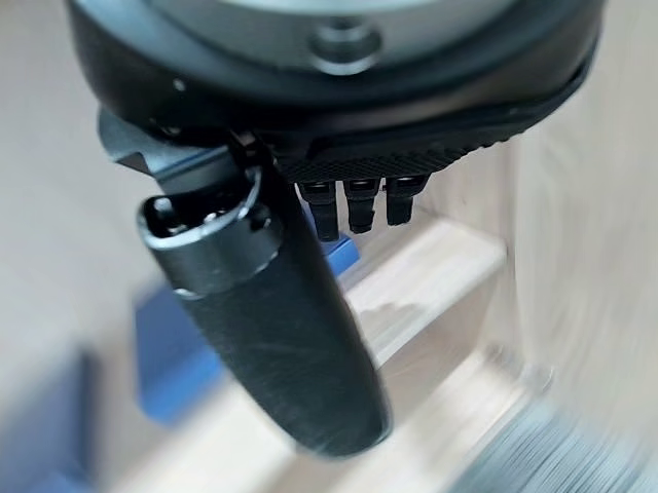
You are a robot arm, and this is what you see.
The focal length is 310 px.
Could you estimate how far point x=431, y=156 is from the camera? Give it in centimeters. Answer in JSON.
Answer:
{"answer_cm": 6.6}
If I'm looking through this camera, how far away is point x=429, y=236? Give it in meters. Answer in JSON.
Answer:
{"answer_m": 0.318}
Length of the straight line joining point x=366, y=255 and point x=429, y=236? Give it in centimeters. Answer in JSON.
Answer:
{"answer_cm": 6.7}
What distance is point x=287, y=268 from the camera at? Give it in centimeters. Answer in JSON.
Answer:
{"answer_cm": 6.4}
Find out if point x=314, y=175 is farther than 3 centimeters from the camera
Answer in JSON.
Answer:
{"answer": true}
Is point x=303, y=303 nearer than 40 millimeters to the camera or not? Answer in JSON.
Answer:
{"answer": false}
